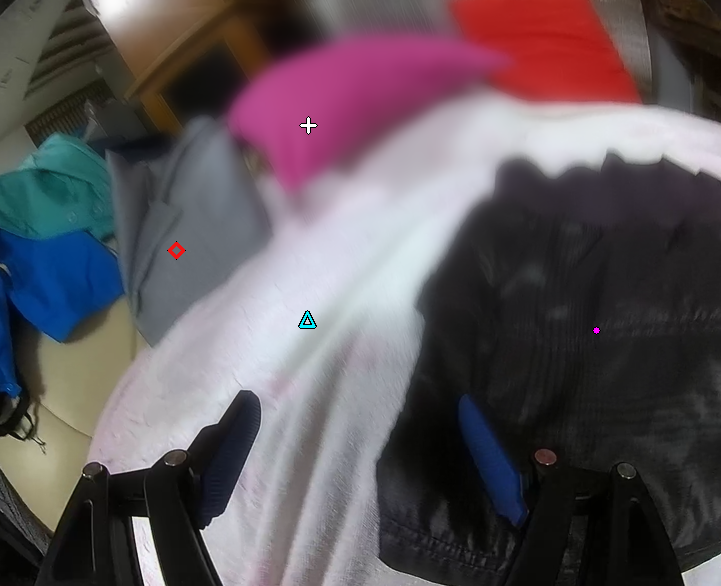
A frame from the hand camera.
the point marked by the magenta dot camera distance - 12.0 centimeters.
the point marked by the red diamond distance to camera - 40.9 centimeters.
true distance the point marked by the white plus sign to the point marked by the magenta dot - 33.6 centimeters.
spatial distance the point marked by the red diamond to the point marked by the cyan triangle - 28.0 centimeters.
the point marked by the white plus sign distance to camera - 31.6 centimeters.
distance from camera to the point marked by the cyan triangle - 27.7 centimeters.
